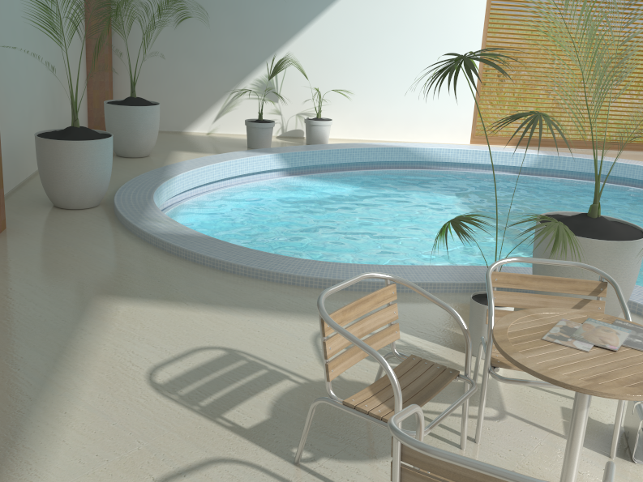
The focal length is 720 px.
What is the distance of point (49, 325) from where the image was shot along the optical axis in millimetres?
4138

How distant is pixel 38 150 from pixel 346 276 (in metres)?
3.09

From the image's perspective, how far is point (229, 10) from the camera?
1021cm

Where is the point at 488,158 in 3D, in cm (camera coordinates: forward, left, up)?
(1042, -244, 121)

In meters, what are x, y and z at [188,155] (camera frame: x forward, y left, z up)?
(9.06, 1.68, 1.08)

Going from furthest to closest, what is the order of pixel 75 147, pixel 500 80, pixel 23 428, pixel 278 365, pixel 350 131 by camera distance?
pixel 500 80 > pixel 350 131 > pixel 75 147 > pixel 278 365 > pixel 23 428

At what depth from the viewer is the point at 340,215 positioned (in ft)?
25.4

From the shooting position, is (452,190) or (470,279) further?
(452,190)

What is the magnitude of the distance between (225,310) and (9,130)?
140 inches

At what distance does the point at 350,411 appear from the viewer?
2768mm

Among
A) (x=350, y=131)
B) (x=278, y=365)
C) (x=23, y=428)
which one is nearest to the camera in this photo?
(x=23, y=428)

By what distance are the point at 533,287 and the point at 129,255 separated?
3.11 m

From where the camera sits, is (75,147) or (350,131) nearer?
(75,147)

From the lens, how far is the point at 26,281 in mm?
4751

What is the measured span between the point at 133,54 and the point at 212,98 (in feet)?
4.12

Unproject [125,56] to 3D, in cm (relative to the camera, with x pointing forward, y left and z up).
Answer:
(1025, 280, 265)

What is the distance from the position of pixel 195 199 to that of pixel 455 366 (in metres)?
4.76

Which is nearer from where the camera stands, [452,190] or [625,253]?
[625,253]

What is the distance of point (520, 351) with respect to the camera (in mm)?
2497

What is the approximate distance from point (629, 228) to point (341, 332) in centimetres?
256

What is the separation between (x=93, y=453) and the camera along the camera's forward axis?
3.00 m

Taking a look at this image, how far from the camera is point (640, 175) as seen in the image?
1000cm

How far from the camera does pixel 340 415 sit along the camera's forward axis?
3.39m
